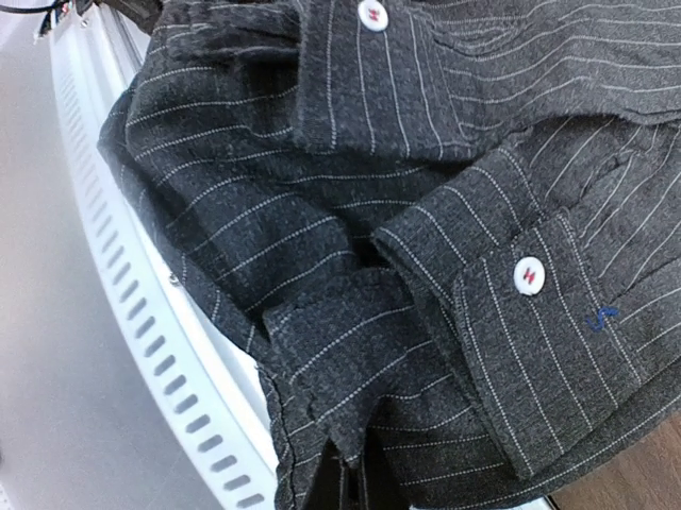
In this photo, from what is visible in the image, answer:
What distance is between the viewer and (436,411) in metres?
0.09

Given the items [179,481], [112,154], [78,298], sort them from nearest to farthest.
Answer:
[112,154], [179,481], [78,298]

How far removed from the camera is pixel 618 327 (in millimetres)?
86

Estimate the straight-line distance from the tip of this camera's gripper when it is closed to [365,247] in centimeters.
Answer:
5.7

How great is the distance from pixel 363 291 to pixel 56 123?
287 millimetres

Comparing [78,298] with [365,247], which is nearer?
[365,247]

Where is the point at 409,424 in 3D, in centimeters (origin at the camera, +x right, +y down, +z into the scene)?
(1.7, 4.5, 8.7)

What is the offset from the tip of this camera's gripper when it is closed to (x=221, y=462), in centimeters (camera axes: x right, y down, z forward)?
(-5.9, 4.2, 4.8)

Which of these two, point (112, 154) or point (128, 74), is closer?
point (112, 154)

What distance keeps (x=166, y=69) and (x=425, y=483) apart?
15.0 cm

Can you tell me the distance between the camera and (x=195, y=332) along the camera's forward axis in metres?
0.15

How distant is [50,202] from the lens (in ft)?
0.65

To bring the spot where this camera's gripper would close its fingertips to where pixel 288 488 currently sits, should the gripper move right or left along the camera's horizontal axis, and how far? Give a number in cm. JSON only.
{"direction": "left", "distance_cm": 1.8}

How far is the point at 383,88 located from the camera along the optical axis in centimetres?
9.9

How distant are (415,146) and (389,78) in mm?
23

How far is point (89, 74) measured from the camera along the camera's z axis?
0.21 metres

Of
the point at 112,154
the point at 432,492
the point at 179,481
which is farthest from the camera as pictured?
the point at 179,481

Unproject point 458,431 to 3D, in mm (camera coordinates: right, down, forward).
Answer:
(31, 49, 88)

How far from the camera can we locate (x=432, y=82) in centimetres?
10.6

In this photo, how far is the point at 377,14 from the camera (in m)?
0.10

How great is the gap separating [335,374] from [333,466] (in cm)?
2.2

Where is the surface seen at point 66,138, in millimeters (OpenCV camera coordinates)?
(-207, -85, 202)

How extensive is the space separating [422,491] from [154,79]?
152mm

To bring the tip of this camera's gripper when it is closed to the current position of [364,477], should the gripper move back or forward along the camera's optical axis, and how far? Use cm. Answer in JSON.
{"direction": "back", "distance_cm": 2.5}

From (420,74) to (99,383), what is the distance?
22.1 centimetres

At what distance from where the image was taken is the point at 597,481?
0.314 ft
